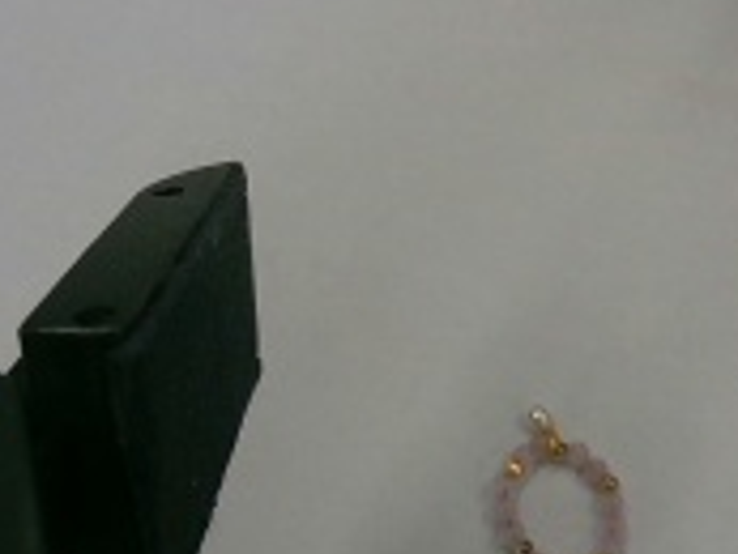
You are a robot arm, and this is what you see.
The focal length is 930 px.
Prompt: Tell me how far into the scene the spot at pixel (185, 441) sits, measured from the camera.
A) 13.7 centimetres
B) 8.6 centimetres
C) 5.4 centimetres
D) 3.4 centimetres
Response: B)

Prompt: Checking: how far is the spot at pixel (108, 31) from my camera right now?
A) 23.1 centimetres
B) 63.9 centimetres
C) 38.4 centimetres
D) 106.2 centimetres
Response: A)

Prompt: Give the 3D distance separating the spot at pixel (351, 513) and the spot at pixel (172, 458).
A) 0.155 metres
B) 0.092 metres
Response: B)

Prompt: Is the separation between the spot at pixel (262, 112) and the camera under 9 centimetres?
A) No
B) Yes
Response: A)

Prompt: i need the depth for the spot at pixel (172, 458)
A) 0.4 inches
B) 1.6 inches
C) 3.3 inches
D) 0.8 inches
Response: C)

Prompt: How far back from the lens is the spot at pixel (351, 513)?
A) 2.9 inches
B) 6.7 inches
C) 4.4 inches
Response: B)

